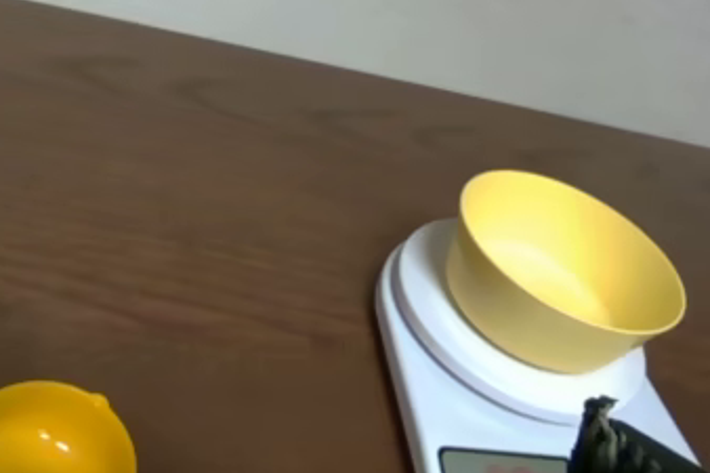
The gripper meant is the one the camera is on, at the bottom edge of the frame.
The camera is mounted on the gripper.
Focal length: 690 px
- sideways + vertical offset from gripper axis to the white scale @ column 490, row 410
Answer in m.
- In the gripper's own frame, pointing the fingers straight at the white scale @ column 490, row 410 calls for a shift of 0.099 metres to the right and 0.149 metres down.
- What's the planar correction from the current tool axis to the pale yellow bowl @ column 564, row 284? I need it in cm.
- The in-plane displacement from the gripper axis to the pale yellow bowl @ column 564, row 284 amounts to 15.9 centimetres to the right and 12.9 centimetres down.
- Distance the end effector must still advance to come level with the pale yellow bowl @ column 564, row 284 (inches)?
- 9.9 inches or so.
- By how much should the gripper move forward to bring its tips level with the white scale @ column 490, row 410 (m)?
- Approx. 0.174 metres.
